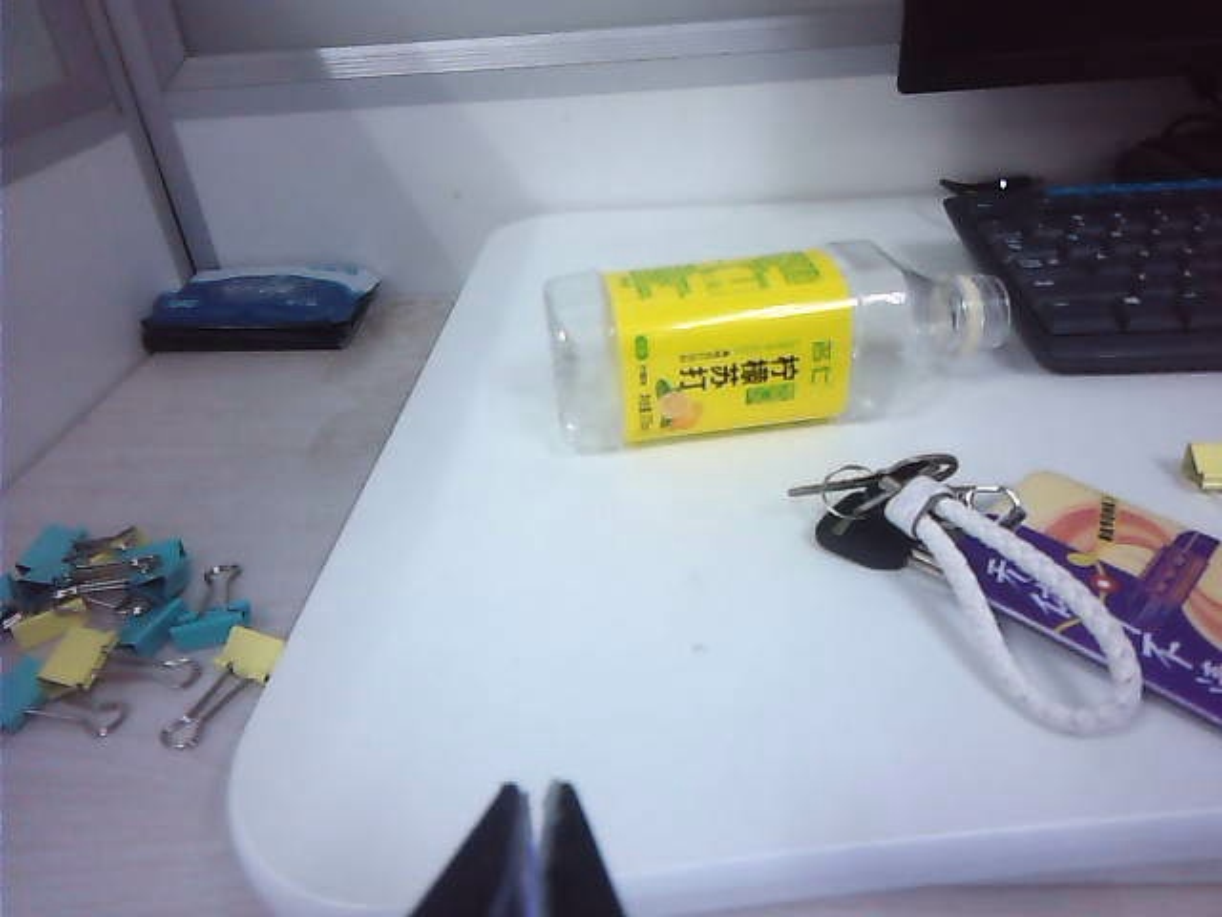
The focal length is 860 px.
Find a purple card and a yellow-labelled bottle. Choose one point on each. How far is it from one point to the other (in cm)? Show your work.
Purple card: pixel (1127, 593), depth ≈ 23.8 cm
Yellow-labelled bottle: pixel (737, 344), depth ≈ 30.3 cm
Offset across the image ≈ 12.4 cm
Depth offset = 30.3 − 23.8 = 6.5 cm
Total distance = √(offset across the image² + depth offset²) = √(12.4² + 6.5²) = 14.0 cm
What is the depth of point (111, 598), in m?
0.345
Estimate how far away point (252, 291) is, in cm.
57.2
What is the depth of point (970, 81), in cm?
44.4
